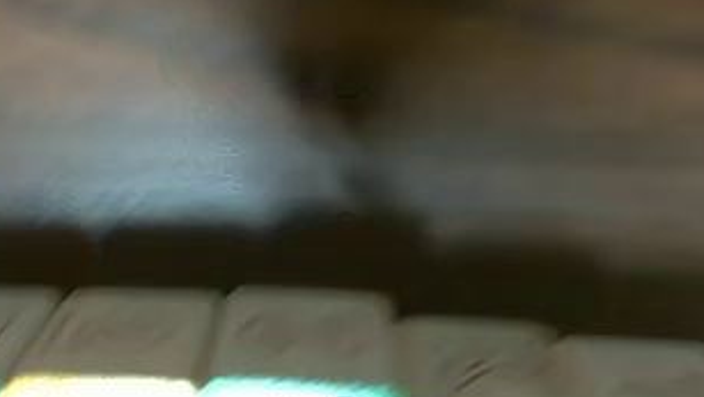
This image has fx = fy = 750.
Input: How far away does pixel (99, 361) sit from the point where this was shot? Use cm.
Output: 11
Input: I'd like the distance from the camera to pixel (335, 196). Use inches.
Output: 5
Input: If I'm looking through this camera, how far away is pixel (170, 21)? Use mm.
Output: 121
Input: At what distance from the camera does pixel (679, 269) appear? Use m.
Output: 0.14
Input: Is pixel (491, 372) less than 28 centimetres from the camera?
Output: yes
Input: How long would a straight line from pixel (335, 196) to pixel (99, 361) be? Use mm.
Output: 48
